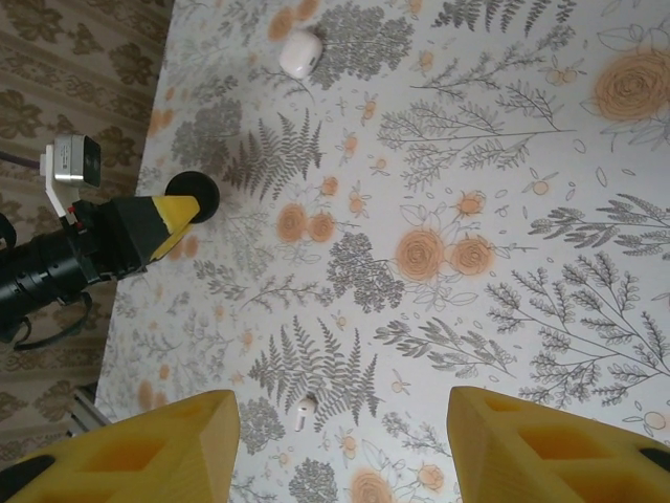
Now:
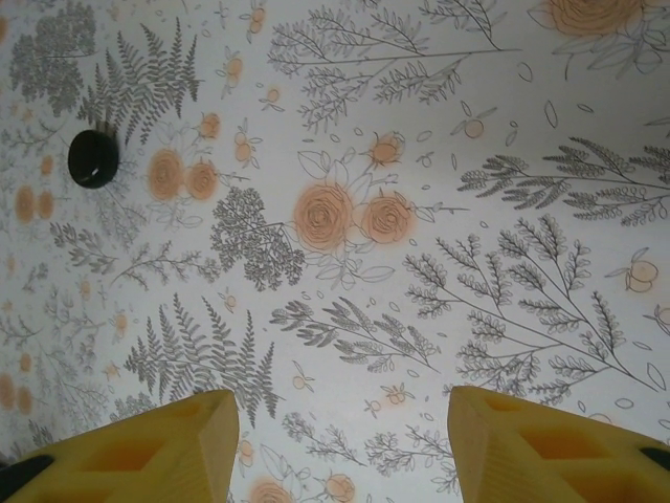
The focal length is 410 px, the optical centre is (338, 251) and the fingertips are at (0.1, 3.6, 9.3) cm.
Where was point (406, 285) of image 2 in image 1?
[487, 307]
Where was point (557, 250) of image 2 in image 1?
[611, 279]
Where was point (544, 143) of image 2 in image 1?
[597, 198]
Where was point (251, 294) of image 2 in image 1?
[359, 316]
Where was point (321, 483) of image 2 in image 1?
[414, 473]
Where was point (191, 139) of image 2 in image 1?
[313, 196]
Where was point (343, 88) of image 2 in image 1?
[437, 158]
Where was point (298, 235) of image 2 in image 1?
[399, 268]
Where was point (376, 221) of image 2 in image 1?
[462, 258]
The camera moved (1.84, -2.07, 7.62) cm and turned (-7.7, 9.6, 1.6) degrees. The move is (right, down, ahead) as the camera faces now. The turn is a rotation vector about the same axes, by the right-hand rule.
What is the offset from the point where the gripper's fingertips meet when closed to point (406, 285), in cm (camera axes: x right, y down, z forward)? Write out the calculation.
Same point in image 1: (487, 307)
Lens distortion: small
Corrected for the turn = (487, 307) rotated by (7.7, -9.6, -1.6) degrees = (413, 247)
Parallax in y = 247 − 285 = -38 px
Pixels from centre = 247 − 251 = -4 px
Depth = (focal length × move down − pixels from centre × move ahead) / parallax = (410 × (-2.07) − (-4) × 7.62) / (-38) = (-848.7 − (-30.48)) / (-38) = -818.22 / (-38) = 21.5 cm
Right of the camera = (x − centre x) × depth / focal length = (406 − 338) × 21.5 / 410 = 3.6 cm
Down from the camera = (y − centre y) × depth / focal length = (285 − 251) × 21.5 / 410 = 1.8 cm
From the fingertips = (right, down, depth) − fingertips = (3.6, 1.8, 21.5) − (0.1, 3.6, 9.3) = (3.5, -1.8, 12.2) cm
Between the fingers? no
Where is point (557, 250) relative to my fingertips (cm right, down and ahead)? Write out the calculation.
Same point in image 1: (611, 279)
Lens distortion: small, but the point shifts too little to triangulate reliably
Estimated depth ≈ 18.8 cm
Right of the camera ≈ 10.2 cm
Down from the camera ≈ 0.0 cm
From the fingertips = (right, down, depth) − fingertips = (10.2, 0.0, 18.8) − (0.1, 3.6, 9.3) = (10.1, -3.6, 9.5) cm
Between the fingers? no
